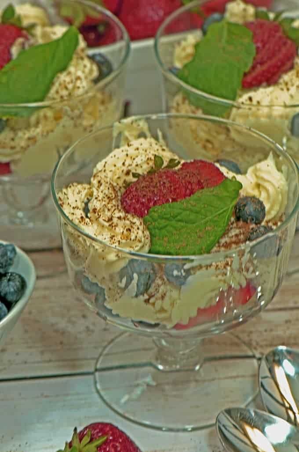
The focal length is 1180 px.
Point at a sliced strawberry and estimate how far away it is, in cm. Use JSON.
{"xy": [169, 186], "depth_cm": 48.8}
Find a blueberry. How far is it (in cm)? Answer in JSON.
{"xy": [141, 273], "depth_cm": 45.7}
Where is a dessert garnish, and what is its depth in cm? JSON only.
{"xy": [193, 221], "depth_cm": 47.8}
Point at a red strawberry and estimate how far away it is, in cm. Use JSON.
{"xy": [220, 305], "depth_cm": 47.2}
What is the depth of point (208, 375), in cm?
54.6
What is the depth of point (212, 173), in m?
0.50
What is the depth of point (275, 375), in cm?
51.9
